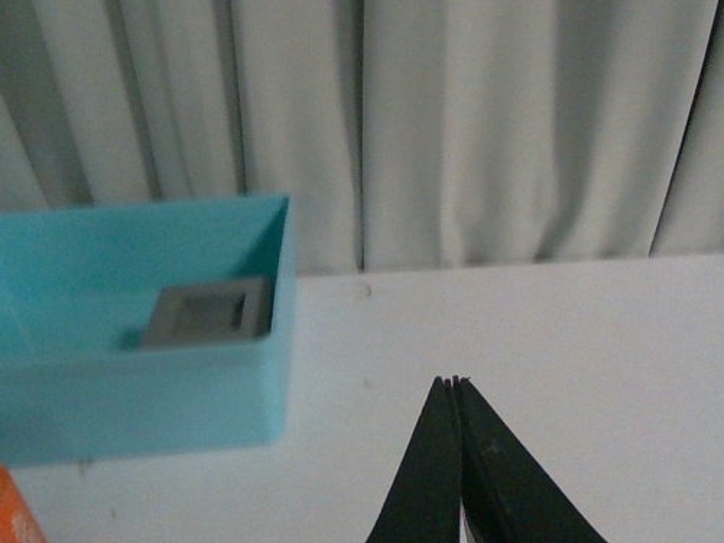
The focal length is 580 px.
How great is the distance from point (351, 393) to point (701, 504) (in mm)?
267

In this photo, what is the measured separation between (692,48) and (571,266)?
248 mm

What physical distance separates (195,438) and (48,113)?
345 mm

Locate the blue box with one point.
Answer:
(106, 383)

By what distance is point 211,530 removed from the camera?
385 mm

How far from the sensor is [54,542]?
15.10 inches

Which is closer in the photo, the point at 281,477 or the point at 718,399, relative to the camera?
the point at 281,477

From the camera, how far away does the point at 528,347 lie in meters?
0.528

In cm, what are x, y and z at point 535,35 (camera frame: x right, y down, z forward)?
(15.5, -21.1, 50.2)

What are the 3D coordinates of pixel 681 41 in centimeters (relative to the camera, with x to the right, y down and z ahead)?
(28.6, -20.7, 49.8)

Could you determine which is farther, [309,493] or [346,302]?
[346,302]

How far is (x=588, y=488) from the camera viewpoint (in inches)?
15.69

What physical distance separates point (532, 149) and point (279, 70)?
25.5cm

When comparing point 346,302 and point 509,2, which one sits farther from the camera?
point 346,302

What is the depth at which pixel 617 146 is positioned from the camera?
56.4 centimetres

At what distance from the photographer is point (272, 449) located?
440 mm

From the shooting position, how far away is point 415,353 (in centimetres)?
52.6

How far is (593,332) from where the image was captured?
54.0 cm
